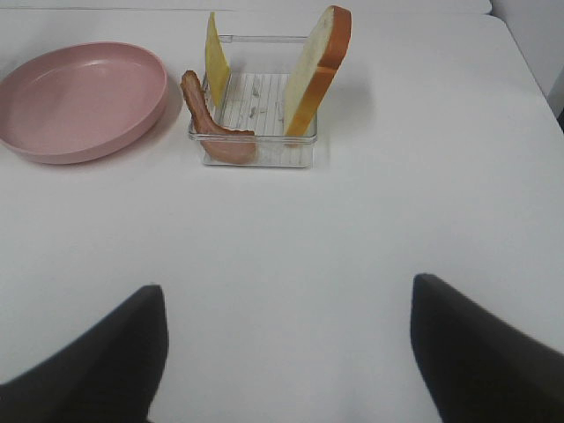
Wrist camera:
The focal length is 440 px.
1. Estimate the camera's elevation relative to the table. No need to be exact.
It's 35 cm up.
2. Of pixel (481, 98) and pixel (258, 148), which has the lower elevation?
It's pixel (481, 98).
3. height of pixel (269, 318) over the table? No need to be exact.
It's 0 cm up.
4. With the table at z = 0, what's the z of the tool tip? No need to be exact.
The tips are 24 cm up.
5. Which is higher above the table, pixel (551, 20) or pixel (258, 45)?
Pixel (551, 20) is higher.
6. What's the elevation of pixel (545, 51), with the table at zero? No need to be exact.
It's 3 cm up.
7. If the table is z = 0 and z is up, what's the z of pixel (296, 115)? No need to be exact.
Its height is 5 cm.
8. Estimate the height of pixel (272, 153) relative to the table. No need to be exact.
It's 2 cm up.
